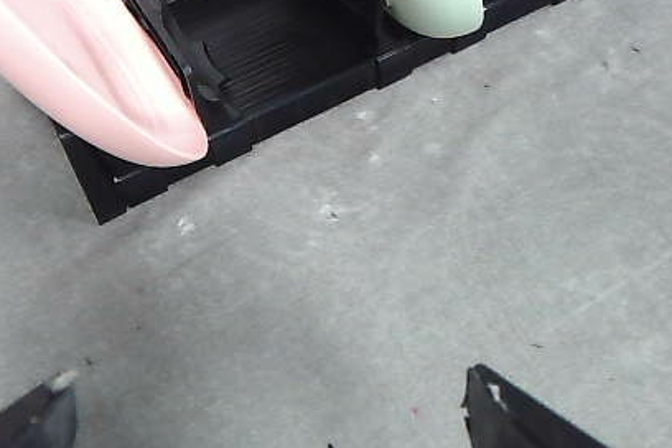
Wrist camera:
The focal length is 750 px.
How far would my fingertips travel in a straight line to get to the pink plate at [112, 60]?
28.5 cm

